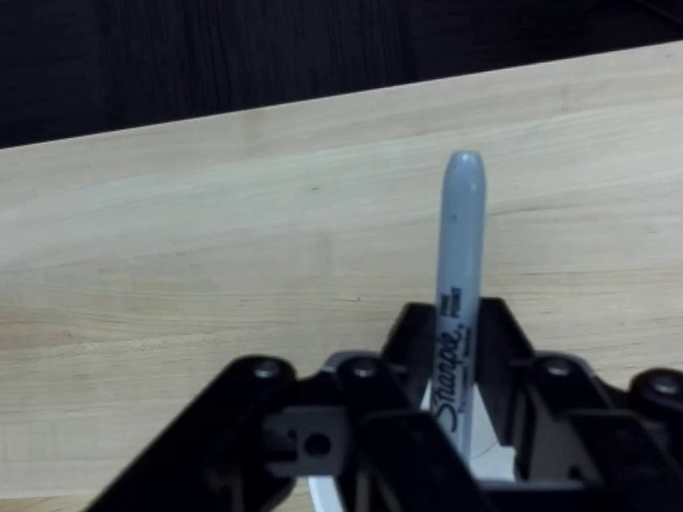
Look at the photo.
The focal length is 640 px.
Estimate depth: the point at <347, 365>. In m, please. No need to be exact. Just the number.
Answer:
0.13
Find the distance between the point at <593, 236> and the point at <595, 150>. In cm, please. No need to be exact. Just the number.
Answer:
4
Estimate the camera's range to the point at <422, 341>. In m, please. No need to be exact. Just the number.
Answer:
0.15
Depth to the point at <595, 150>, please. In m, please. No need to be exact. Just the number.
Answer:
0.30
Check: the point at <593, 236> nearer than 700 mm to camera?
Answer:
Yes.
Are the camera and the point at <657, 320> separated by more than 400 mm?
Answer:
No.
